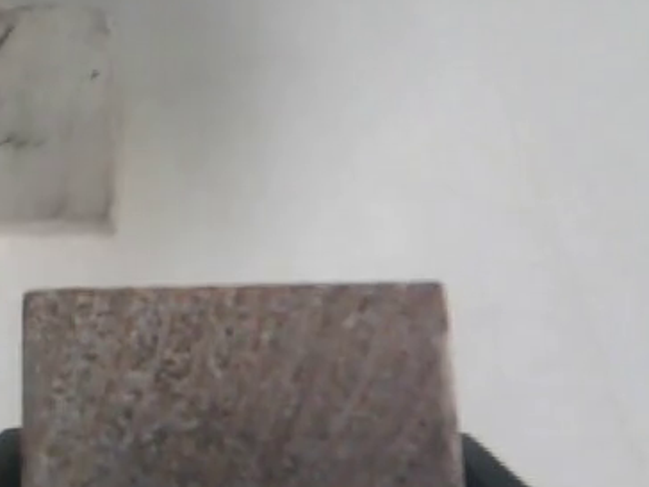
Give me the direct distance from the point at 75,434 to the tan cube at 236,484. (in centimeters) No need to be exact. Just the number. 2
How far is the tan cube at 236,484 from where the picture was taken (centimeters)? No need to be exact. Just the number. 9
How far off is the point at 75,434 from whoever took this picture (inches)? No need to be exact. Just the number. 4
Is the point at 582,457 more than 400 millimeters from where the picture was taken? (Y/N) N
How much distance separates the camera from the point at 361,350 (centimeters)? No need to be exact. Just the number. 9
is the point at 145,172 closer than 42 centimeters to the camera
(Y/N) Y
